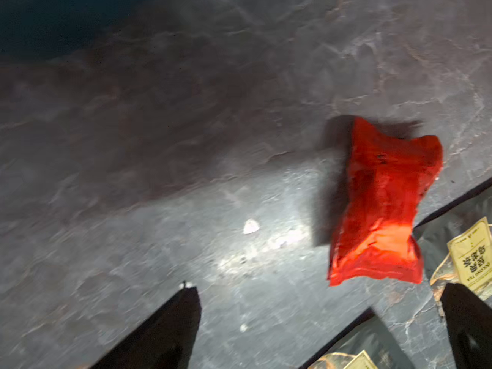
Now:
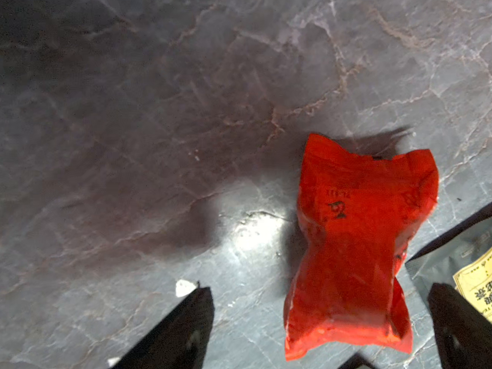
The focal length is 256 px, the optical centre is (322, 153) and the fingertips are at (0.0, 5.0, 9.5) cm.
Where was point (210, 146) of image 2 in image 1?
[289, 117]
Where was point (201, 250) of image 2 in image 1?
[269, 196]
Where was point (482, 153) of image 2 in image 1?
[469, 148]
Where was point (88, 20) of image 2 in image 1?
[231, 24]
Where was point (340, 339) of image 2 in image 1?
[370, 266]
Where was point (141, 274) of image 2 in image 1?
[223, 210]
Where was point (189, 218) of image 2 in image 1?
[265, 169]
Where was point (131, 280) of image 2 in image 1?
[215, 214]
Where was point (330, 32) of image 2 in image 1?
[375, 51]
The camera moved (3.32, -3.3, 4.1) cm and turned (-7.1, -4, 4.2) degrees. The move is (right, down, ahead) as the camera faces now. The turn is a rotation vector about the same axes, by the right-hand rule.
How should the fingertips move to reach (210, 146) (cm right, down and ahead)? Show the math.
Same point in image 1: (289, 117)
Lens distortion: small
Corrected for the turn = (289, 117) rotated by (7.1, 4, -4.2) degrees = (303, 86)
Shift in x = 303 - 210 = 93 px
Pixels from centre = 303 - 322 = -19 px
Depth = (focal length * move right - pixels from centre * move ahead) / shift = (256 * 3.32 - (-19) * 4.1) / 93 = (849.92 - (-77.9)) / 93 = 927.82 / 93 = 10.0 cm
Right of the camera = (x - centre x) * depth / focal length = (210 - 322) * 10.0 / 256 = -4.4 cm
Down from the camera = (y - centre y) * depth / focal length = (146 - 153) * 10.0 / 256 = -0.3 cm
From the fingertips = (right, down, depth) - fingertips = (-4.4, -0.3, 10.0) - (0.0, 5.0, 9.5) = (-4.4, -5.3, 0.5) cm
Would the fingertips close on that exact spot? no
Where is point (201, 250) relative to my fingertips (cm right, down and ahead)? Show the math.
Same point in image 1: (269, 196)
Lens distortion: small
Corrected for the turn = (269, 196) rotated by (7.1, 4, -4.2) degrees = (290, 167)
Shift in x = 290 - 201 = 89 px
Pixels from centre = 290 - 322 = -32 px
Depth = (focal length * move right - pixels from centre * move ahead) / shift = (256 * 3.32 - (-32) * 4.1) / 89 = (849.92 - (-131.2)) / 89 = 981.12 / 89 = 11.0 cm
Right of the camera ~ -5.2 cm
Down from the camera ~ 3.9 cm
From the fingertips = (right, down, depth) - fingertips = (-5.2, 3.9, 11.0) - (0.0, 5.0, 9.5) = (-5.2, -1.1, 1.5) cm
Would the fingertips close on that exact spot? no
